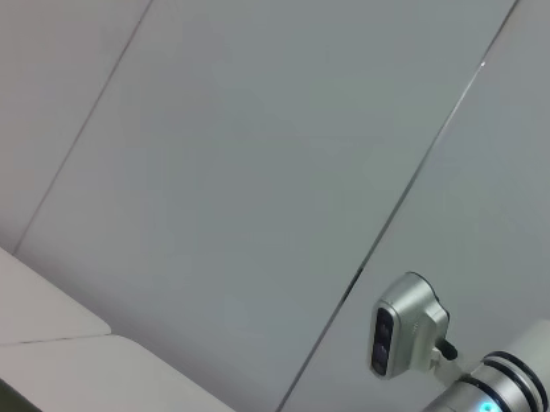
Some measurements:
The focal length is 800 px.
(1) At what distance from the camera does pixel [389, 207] appear?
Solution: 0.85 m
(2) Please identify which of pixel [225, 4] and pixel [421, 359] is nearest the camera.
Solution: Pixel [421, 359]
(3) Say the depth of pixel [370, 89].
Solution: 0.87 m
(4) Camera distance of pixel [123, 189]?
Solution: 0.94 m
(5) Find the distance between pixel [395, 34] and the camera.
Solution: 0.87 m
(6) Tell me if pixel [345, 243] is beyond 1 m from the camera. Reply YES or NO.
Solution: NO
